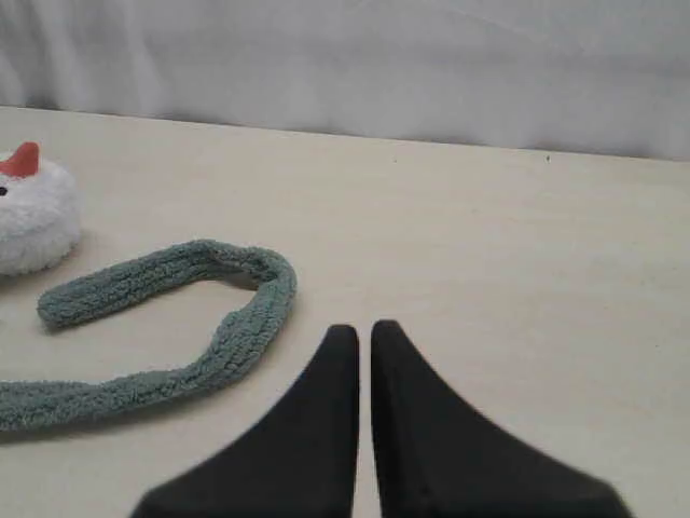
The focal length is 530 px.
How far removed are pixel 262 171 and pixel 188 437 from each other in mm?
355

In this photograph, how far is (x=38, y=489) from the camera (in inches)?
11.40

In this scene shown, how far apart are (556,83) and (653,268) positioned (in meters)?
0.268

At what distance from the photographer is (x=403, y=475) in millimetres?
64

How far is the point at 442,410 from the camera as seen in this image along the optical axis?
0.078 meters

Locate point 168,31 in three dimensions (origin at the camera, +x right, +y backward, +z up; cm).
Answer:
(-22.0, -67.4, 25.9)

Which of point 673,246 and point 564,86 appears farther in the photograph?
point 564,86

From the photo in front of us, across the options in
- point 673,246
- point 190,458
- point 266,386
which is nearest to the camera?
point 190,458

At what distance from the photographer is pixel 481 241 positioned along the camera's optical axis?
0.500 m

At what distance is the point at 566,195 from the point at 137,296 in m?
0.441

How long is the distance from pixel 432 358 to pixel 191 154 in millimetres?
411

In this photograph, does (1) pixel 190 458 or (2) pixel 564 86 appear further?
(2) pixel 564 86

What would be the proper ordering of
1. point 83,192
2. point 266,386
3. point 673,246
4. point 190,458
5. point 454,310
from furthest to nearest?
1. point 83,192
2. point 673,246
3. point 454,310
4. point 266,386
5. point 190,458

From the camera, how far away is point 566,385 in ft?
1.165

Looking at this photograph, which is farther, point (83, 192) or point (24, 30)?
point (24, 30)

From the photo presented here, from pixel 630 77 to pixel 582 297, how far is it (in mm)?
330

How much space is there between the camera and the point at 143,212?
52.9cm

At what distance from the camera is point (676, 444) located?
1.049 ft

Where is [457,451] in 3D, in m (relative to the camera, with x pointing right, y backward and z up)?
(0.014, -0.065, -0.026)

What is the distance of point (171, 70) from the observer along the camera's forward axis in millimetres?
701

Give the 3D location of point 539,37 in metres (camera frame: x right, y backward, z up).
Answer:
(0.224, -0.613, 0.229)

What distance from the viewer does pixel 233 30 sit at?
0.660 m

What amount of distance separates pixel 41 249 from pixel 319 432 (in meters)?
0.431
